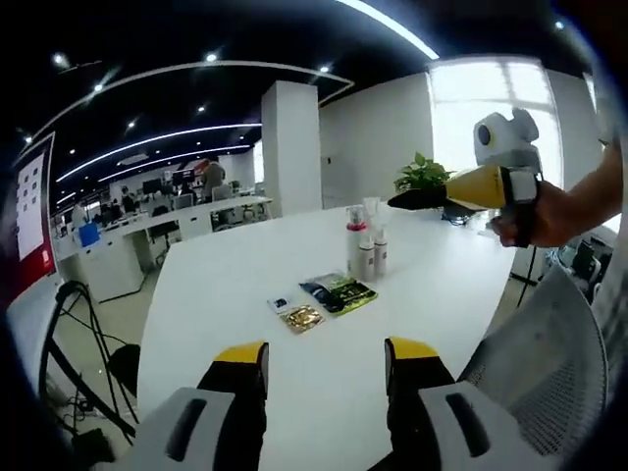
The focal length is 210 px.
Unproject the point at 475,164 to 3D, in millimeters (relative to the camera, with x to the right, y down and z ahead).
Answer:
(1800, -985, 1825)

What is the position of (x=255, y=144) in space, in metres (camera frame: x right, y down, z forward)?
(-1.948, -2.947, 5.209)

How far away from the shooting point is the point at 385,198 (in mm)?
3019

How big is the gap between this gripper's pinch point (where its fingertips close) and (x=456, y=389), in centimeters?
9.0

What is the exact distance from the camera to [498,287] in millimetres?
371

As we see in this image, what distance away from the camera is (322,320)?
35.7 cm

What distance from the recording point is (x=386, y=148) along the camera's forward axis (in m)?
2.767

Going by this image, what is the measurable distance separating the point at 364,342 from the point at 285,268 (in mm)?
336

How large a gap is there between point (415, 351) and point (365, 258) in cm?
38.1

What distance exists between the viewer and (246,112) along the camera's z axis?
369.3 cm

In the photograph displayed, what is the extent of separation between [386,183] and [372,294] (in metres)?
2.863

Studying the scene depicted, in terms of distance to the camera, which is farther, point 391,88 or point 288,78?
point 288,78

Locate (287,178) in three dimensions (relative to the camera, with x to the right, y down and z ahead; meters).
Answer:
(-0.534, -1.015, 2.890)

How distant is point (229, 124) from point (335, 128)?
2.735m

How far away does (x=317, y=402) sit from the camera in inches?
7.92

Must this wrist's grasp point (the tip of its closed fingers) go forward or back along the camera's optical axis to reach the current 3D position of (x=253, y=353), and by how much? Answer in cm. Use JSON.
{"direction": "back", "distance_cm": 3.5}

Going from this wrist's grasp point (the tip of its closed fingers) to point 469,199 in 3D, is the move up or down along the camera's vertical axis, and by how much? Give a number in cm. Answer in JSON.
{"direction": "up", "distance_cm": 9.0}

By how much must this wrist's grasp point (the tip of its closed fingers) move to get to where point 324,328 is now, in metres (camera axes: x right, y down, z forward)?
(0.004, 0.088, 0.213)

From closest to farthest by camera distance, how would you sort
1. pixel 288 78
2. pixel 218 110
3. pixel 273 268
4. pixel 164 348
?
pixel 164 348, pixel 273 268, pixel 288 78, pixel 218 110

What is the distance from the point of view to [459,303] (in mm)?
352

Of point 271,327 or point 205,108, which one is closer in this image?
point 271,327

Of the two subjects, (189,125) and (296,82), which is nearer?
(296,82)

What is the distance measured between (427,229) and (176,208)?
14.629 ft

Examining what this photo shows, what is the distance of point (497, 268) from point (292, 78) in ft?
12.001

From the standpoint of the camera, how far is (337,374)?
0.244 metres

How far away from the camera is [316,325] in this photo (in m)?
0.346

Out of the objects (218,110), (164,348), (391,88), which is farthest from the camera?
(218,110)
